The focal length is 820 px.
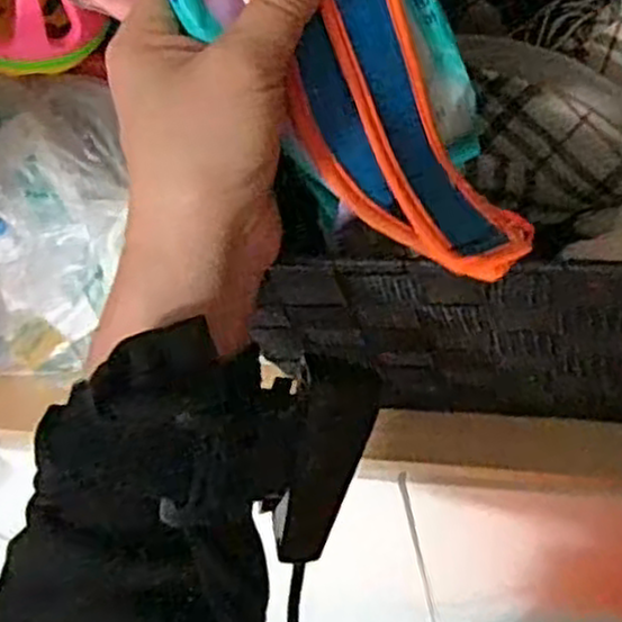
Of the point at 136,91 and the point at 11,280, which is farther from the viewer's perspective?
the point at 11,280

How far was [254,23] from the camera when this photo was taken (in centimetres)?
27.3

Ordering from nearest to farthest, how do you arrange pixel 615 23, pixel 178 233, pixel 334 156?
pixel 178 233, pixel 334 156, pixel 615 23

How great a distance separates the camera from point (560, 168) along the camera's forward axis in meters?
0.466

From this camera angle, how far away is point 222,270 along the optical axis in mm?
271

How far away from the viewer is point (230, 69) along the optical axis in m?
0.268

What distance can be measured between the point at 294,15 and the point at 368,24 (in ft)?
0.127

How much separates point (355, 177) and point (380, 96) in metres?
0.034

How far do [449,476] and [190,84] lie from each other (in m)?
0.302

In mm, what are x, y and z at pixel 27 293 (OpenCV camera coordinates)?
(-158, -13, 484)

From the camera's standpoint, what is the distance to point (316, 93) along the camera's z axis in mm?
306

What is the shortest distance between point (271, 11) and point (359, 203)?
0.253 feet

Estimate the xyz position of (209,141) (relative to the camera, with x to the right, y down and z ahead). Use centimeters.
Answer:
(-3.2, -5.5, 26.3)

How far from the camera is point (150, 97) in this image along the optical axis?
0.906 ft

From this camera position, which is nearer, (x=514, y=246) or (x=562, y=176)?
(x=514, y=246)

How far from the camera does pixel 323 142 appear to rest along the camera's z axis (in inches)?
12.12

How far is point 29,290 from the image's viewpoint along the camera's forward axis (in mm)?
484

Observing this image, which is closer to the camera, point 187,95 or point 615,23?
point 187,95

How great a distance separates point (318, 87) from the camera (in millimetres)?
306

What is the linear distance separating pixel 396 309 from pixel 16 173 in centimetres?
26.2

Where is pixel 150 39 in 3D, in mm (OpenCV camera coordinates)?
(-56, -95, 284)

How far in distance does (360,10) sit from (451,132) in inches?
2.74

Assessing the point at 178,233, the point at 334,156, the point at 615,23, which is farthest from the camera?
the point at 615,23
